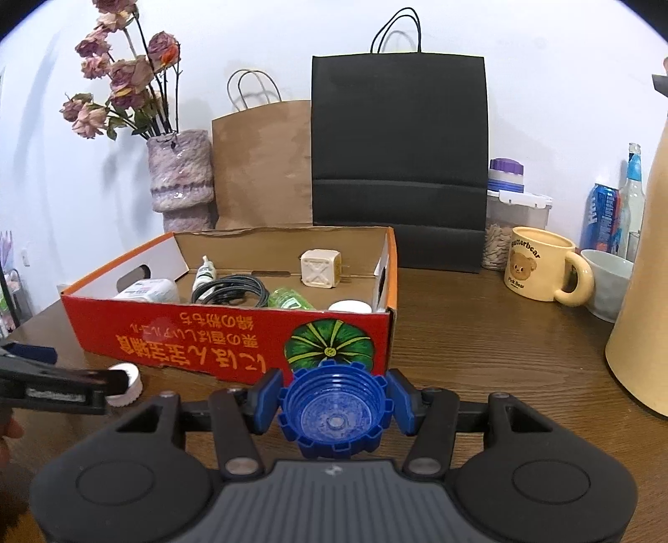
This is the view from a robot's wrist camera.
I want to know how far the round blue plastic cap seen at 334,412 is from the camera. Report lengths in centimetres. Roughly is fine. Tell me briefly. The round blue plastic cap seen at 334,412 has a depth from the camera of 12cm.
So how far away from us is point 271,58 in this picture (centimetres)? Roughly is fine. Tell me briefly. Measured from the camera, point 271,58 is 44cm away.
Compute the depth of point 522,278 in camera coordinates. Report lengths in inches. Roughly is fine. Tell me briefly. From the lens, point 522,278 is about 13in away.
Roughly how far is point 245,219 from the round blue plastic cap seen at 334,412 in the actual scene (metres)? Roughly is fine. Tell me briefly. Straight-line distance, point 245,219 to the round blue plastic cap seen at 334,412: 0.47m.
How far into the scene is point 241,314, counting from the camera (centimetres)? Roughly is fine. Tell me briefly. Point 241,314 sits 19cm from the camera.
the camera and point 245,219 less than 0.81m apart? yes
